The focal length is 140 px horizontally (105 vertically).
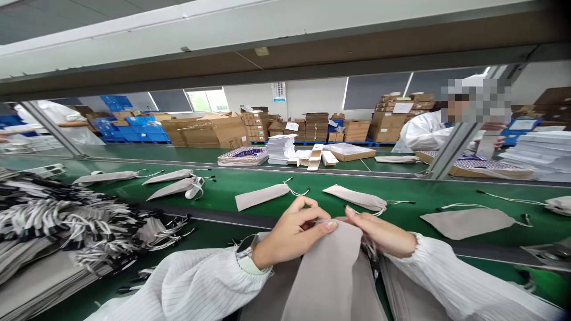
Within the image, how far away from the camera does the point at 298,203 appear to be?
8.66 inches

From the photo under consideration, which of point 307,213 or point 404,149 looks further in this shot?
point 404,149

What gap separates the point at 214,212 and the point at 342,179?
1.591 feet

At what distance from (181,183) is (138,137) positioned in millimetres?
8349

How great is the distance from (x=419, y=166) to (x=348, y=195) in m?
0.531

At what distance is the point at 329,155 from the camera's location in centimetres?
73.4

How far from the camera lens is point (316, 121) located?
10.260ft

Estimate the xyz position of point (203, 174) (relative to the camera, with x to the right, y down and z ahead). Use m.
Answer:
(-0.411, 0.082, 0.667)

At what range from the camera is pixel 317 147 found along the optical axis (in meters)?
0.737

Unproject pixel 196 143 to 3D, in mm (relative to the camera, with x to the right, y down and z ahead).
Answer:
(-822, -213, 1227)

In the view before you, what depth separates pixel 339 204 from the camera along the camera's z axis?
1.411ft

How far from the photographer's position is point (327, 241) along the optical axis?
7.11 inches

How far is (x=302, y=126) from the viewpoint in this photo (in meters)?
3.244

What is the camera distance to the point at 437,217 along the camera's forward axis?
1.162 ft

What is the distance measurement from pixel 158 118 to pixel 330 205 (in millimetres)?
6733

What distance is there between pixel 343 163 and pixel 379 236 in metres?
0.578

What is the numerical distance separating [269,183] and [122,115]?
7431mm

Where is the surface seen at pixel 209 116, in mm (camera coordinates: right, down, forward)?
(-710, -536, 1236)

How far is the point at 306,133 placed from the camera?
3269 millimetres
